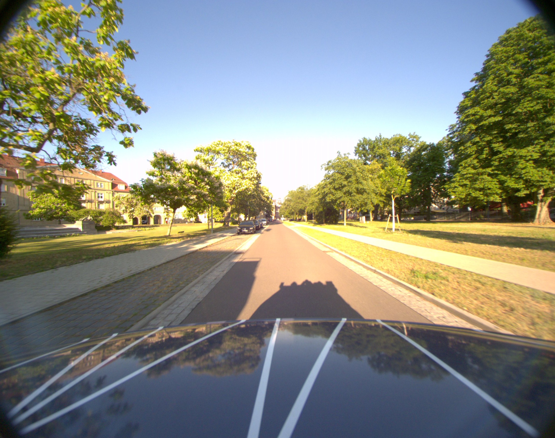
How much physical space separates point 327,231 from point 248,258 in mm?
13228

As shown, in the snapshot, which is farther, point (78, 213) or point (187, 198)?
point (78, 213)

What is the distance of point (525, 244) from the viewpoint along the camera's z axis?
28.3ft

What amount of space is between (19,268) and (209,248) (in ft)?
22.2

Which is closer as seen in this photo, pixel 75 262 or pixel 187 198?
pixel 75 262

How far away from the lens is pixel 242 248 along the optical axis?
11.6 metres

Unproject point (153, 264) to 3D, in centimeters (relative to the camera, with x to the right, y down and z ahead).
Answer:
(-465, 162, 724)

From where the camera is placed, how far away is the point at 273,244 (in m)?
13.0

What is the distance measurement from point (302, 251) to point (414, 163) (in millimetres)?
40977

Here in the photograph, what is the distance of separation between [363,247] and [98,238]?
3472cm

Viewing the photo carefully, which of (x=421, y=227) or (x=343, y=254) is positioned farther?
(x=421, y=227)

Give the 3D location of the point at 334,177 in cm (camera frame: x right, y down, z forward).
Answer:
(674, -527, 2358)

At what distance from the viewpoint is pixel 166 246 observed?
1149cm

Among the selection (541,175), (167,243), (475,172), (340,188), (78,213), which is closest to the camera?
(167,243)

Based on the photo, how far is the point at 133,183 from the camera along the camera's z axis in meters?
13.0

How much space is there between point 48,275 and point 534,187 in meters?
29.9

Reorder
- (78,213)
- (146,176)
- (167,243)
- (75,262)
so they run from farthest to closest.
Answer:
(78,213) → (146,176) → (167,243) → (75,262)

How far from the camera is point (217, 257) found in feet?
28.8

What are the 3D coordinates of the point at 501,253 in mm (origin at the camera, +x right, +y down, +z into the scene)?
(7610, 1088, 6664)

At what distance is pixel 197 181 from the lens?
12763 millimetres

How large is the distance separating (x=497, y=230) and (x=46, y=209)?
82168 millimetres

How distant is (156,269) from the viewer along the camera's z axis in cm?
665

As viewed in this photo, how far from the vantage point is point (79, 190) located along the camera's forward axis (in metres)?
6.91
